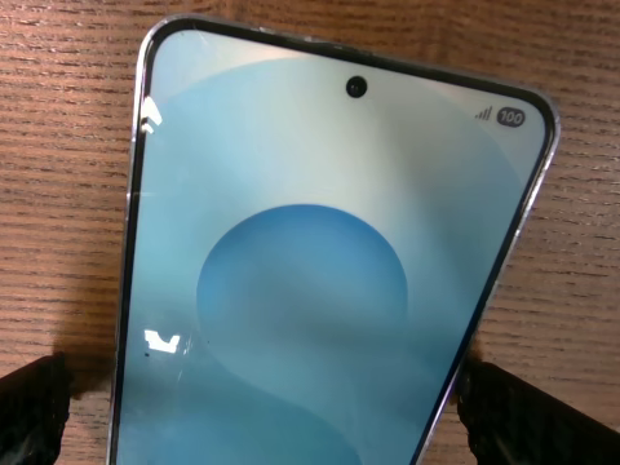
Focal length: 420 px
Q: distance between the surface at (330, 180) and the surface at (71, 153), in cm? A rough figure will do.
5

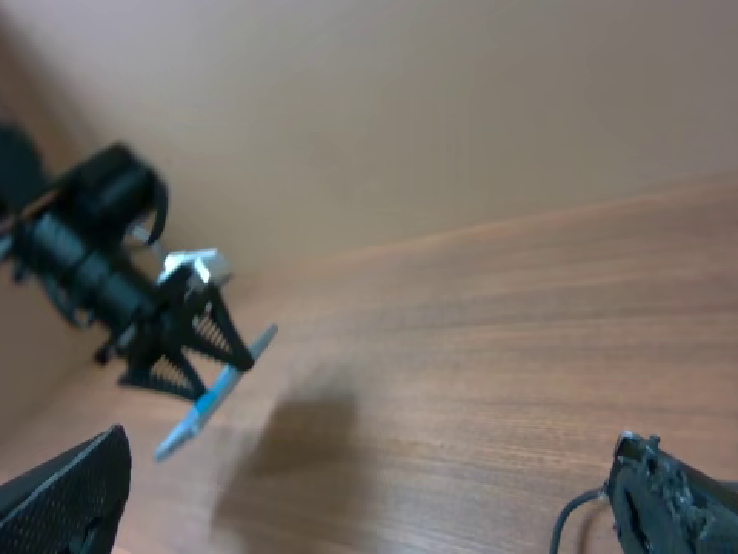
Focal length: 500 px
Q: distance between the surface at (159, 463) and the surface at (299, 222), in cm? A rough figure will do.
45

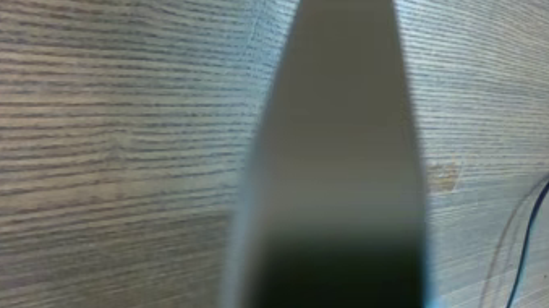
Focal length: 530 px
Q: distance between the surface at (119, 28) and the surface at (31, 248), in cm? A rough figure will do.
6

